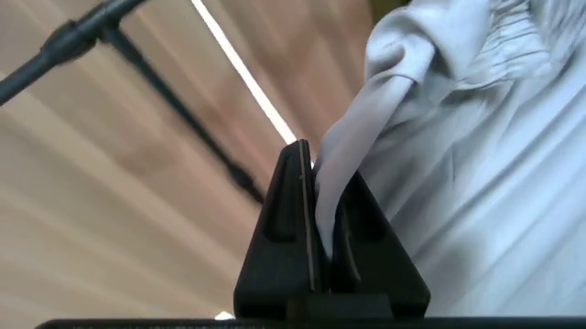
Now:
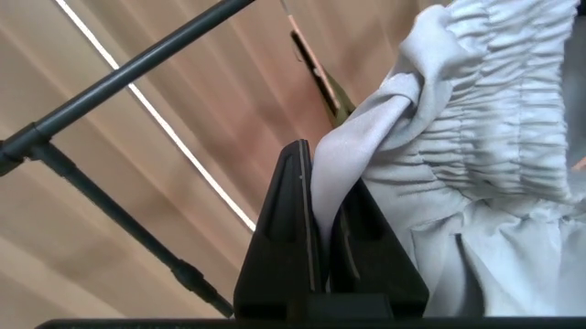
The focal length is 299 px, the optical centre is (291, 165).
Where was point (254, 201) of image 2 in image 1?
[299, 119]
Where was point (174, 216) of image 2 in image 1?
[222, 126]
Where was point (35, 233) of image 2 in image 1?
[100, 130]
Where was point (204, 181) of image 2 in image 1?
[253, 93]
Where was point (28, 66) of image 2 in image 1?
out of view
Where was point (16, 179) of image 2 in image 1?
[82, 76]
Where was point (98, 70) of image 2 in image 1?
out of view
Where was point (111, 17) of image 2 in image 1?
out of view
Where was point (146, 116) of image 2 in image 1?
[200, 19]
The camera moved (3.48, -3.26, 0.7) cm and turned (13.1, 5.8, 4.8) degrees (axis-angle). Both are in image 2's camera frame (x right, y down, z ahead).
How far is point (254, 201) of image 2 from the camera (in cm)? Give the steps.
Match in image 1: (299, 119)
Lens distortion: small
With the camera's turn undone = (299, 119) rotated by (-13.1, -5.8, -4.8) degrees = (268, 188)
Disparity in x = 268 - 254 = 14 px
Pixels from centre = 268 - 291 = -23 px
Depth = (focal length · move right - pixels from centre · move ahead) / disparity = (299 · 3.48 - (-23) · 0.7) / 14 = (1040.52 - (-16.1)) / 14 = 1056.62 / 14 = 75.5 cm
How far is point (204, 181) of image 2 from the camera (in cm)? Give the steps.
Match in image 1: (253, 93)
Lens distortion: small
With the camera's turn undone = (253, 93) rotated by (-13.1, -5.8, -4.8) degrees = (220, 167)
Disparity in x = 220 - 204 = 16 px
Pixels from centre = 220 - 291 = -71 px
Depth = (focal length · move right - pixels from centre · move ahead) / disparity = (299 · 3.48 - (-71) · 0.7) / 16 = (1040.52 - (-49.7)) / 16 = 1090.22 / 16 = 68.1 cm
